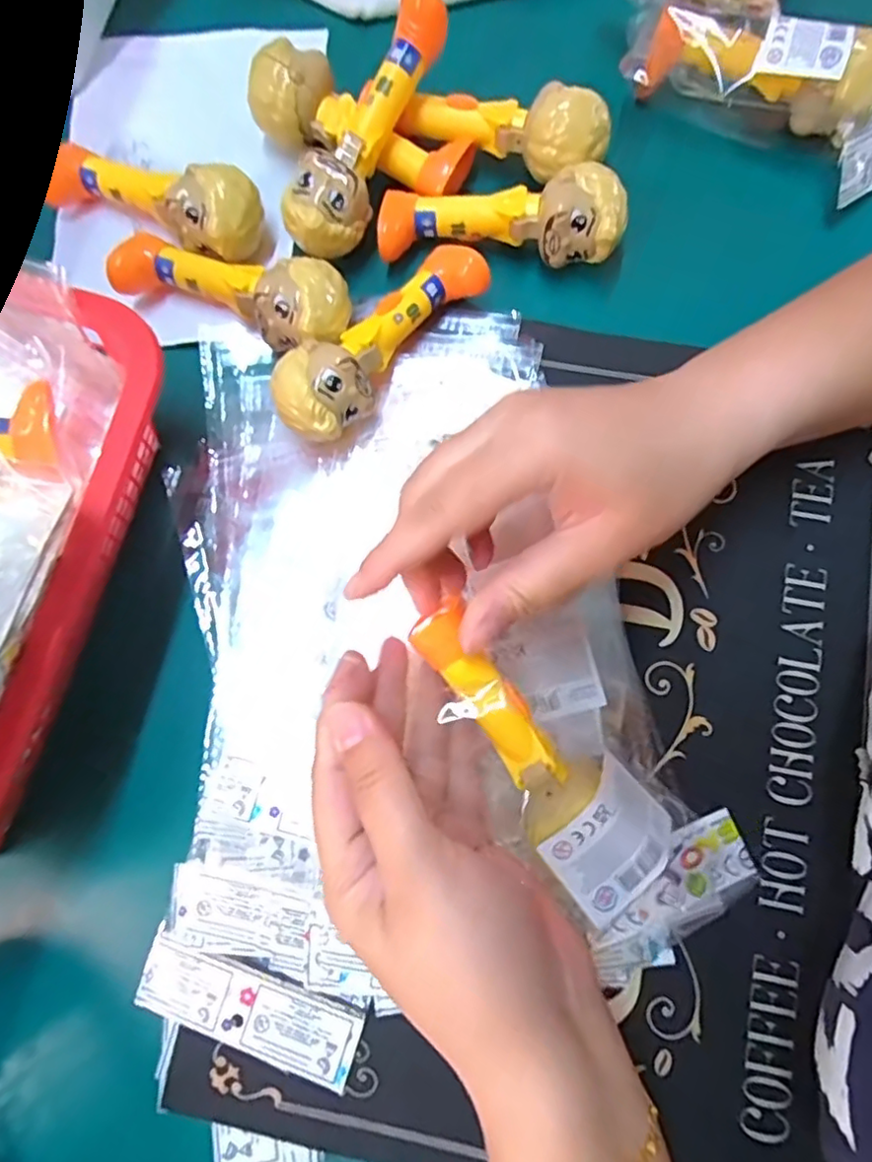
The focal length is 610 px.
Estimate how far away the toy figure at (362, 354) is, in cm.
29.5
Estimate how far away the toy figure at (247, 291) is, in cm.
30.7
